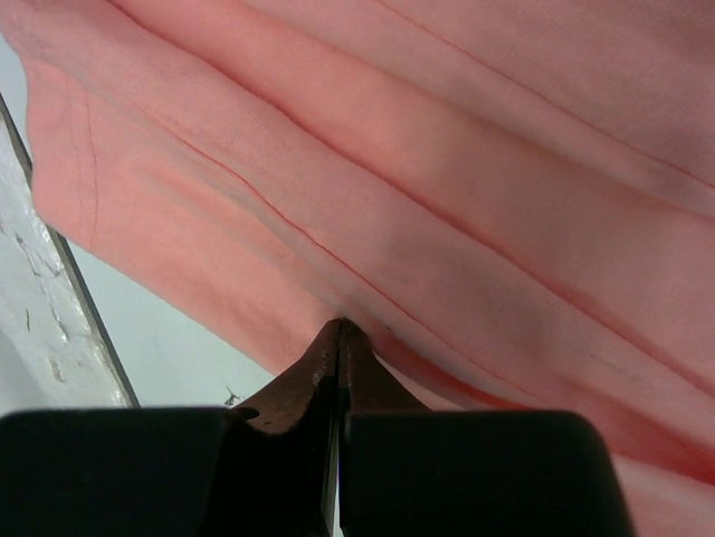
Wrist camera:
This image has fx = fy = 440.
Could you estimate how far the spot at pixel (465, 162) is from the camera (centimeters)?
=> Approx. 10.9 cm.
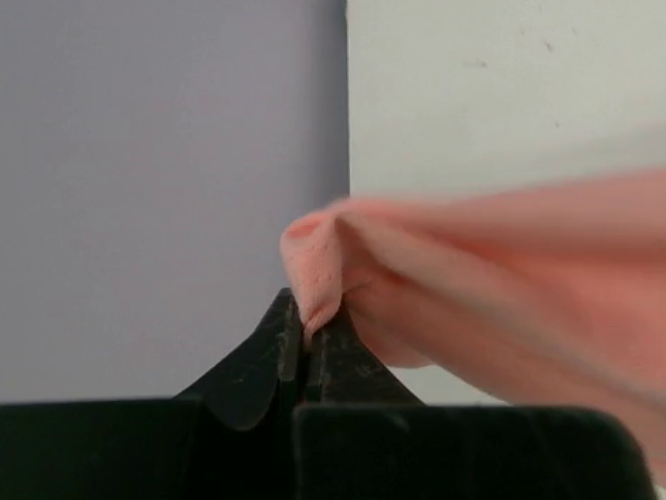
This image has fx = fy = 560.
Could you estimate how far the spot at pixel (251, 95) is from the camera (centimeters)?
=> Approx. 44.8 cm.
